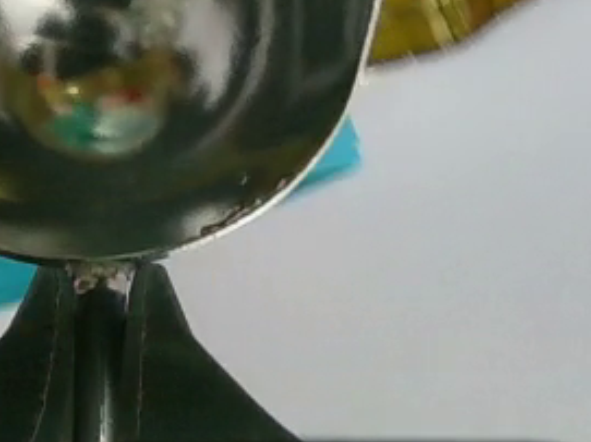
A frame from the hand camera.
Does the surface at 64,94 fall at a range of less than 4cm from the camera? no
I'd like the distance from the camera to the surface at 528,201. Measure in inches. The surface at 528,201 sits about 18.8in away.
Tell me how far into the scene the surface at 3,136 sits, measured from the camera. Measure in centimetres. Its depth is about 9.9cm.
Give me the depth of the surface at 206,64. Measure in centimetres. About 9.9cm from the camera.
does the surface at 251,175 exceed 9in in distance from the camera no
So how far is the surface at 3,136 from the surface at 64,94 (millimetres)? Close to 9mm.
